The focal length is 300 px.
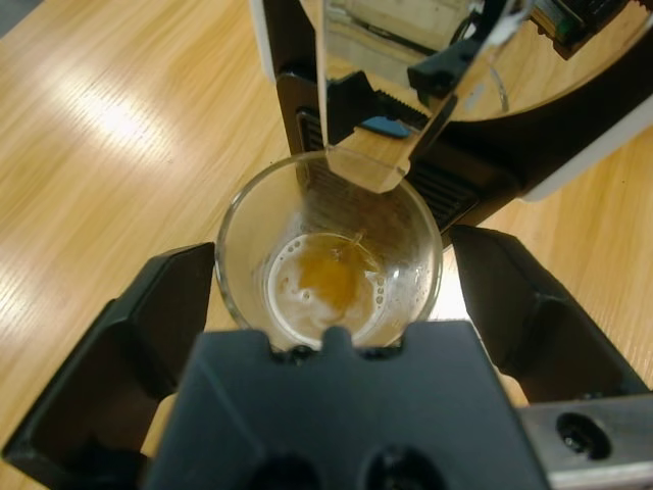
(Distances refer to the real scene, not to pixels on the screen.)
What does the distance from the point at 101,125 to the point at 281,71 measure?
211 millimetres

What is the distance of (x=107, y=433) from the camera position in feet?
0.21

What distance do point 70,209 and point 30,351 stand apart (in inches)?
3.77

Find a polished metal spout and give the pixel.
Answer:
(367,113)

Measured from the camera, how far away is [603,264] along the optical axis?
0.22 metres

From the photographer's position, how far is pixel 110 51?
0.25 meters

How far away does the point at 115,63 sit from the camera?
244mm

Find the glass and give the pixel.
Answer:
(329,255)

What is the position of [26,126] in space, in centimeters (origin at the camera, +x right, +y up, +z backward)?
(-23.7, 10.7, -22.4)

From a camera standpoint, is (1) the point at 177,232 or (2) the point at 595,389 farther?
(1) the point at 177,232

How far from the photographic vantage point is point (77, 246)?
20.1cm

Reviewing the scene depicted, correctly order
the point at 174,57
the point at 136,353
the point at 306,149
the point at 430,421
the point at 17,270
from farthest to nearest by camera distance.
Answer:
1. the point at 174,57
2. the point at 17,270
3. the point at 306,149
4. the point at 136,353
5. the point at 430,421

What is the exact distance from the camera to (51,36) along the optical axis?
250 millimetres

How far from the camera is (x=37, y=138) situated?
222mm

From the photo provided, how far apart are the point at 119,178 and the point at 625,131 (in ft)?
0.88

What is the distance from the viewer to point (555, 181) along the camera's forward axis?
0.282 feet

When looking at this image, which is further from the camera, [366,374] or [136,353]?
[136,353]

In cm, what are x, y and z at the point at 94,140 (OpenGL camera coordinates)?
(-17.8, 9.3, -22.3)

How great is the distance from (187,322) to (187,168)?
6.52 inches
